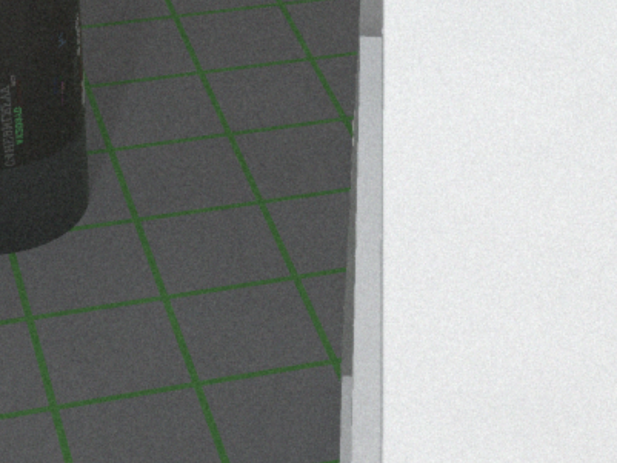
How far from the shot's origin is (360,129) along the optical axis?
1.809 feet

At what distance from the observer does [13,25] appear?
68.3 cm

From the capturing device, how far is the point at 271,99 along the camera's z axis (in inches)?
32.97

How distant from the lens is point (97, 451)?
0.651 m

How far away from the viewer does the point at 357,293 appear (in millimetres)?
489

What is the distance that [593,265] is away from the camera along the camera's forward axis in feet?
0.878

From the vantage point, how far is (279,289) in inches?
28.63

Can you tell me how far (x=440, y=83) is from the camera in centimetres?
30.6
